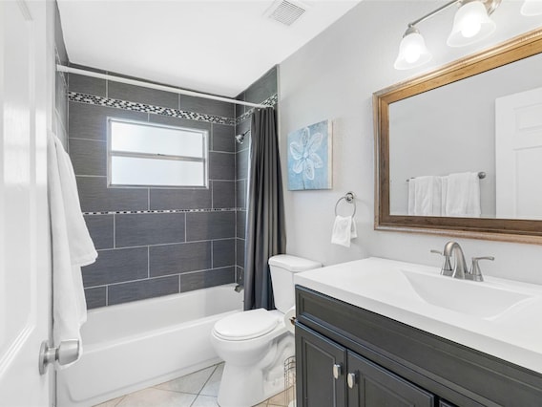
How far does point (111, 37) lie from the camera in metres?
2.02

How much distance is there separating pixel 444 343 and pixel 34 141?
1159 millimetres

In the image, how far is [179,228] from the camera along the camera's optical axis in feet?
9.26

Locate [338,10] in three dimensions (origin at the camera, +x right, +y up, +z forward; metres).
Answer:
(0.41, 1.17, 1.71)

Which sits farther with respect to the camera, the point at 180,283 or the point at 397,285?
the point at 180,283

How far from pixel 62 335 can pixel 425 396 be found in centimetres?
119

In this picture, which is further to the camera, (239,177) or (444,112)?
(239,177)

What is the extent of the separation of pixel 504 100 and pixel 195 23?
176 centimetres

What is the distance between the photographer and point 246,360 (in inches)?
68.3

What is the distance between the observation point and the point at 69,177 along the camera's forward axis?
4.02ft

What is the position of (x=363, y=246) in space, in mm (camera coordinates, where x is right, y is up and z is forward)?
(538, -253, 1649)

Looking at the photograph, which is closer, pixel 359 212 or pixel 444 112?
pixel 444 112

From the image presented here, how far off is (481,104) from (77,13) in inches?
89.5

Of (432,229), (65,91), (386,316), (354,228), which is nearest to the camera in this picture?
(386,316)

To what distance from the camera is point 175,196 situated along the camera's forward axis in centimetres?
281

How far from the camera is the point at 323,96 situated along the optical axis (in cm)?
191

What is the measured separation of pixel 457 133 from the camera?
1.25m

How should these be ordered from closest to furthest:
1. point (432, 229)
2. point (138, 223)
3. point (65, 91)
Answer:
1. point (432, 229)
2. point (65, 91)
3. point (138, 223)

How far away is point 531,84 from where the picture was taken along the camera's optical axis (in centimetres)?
103

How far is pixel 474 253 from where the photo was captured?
1179 millimetres

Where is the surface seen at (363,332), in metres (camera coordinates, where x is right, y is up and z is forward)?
(0.32, -0.45, 0.98)

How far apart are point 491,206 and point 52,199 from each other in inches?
66.9

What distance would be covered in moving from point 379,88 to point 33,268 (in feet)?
5.40
